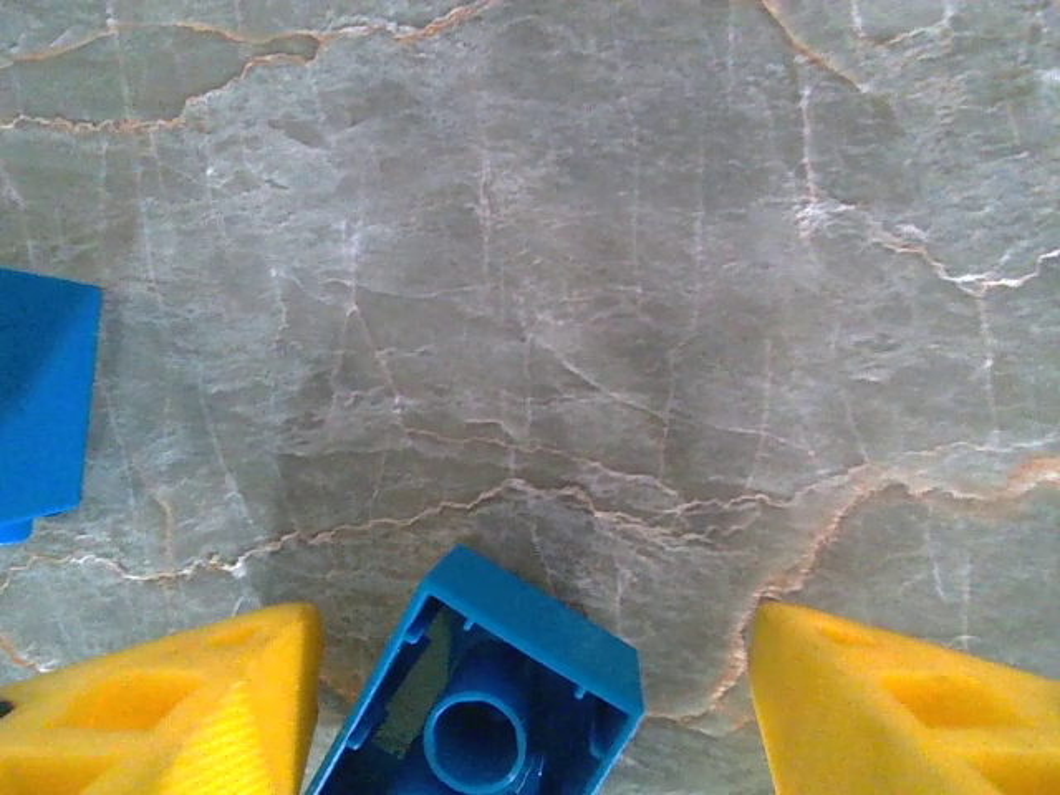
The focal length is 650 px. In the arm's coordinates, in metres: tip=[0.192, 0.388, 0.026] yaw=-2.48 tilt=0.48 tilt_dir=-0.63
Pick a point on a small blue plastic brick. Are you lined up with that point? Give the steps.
Small blue plastic brick: pixel (499, 691)
Where the gripper would land: (539, 635)
Offset right in the image ≈ -0.003 m
Offset up in the image ≈ -0.003 m
Image right, in the arm's axes = (cos(yaw), sin(yaw)) = (cos(-2.48), sin(-2.48)) = (-0.789, -0.614)
Image up, in the arm's axes = (-sin(yaw), cos(yaw)) = (0.614, -0.789)
Move = offset right × image right + offset up × image up = -0.003 × (-0.789, -0.614) + (-0.003) × (0.614, -0.789) = (0.001, 0.004) m
New position = tip + move = (0.192, 0.388) + (0.001, 0.004) = (0.193, 0.392) m
Length of the move = √(0.001² + 0.004²) = 0.004 m
Lined up (within 0.02 m)? 0.004 < 0.02, so yes
